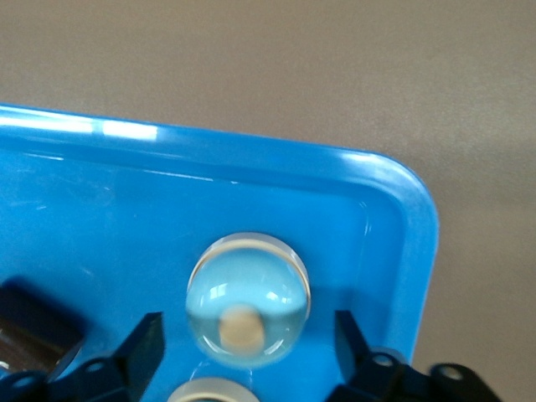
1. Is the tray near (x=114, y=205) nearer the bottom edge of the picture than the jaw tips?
No
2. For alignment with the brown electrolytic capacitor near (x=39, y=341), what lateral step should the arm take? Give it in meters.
Left by 0.113 m
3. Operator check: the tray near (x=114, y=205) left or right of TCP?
Left
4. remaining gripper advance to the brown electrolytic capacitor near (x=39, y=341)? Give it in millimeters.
8 mm
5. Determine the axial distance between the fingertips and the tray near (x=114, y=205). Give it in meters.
0.021 m
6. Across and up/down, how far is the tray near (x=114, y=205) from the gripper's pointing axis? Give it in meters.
Left by 0.075 m and up by 0.056 m
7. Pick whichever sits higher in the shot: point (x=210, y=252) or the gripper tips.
Point (x=210, y=252)
